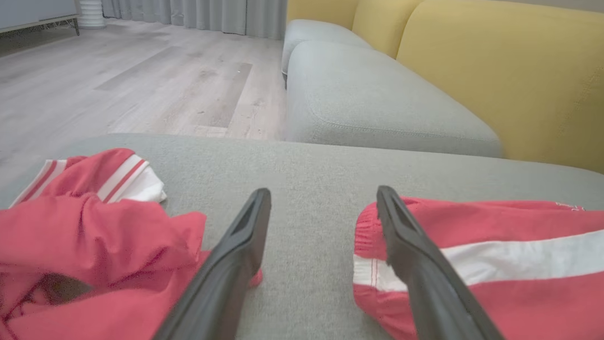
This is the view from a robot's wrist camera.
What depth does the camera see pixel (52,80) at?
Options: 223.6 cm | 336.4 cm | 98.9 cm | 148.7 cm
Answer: 148.7 cm
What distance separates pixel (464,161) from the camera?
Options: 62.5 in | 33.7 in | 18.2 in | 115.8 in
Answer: 18.2 in
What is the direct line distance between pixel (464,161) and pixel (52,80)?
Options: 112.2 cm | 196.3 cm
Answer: 196.3 cm
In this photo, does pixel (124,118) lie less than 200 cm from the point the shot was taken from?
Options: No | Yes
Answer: Yes
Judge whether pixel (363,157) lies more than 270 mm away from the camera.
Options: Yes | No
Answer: Yes
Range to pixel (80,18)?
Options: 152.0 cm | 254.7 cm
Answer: 254.7 cm
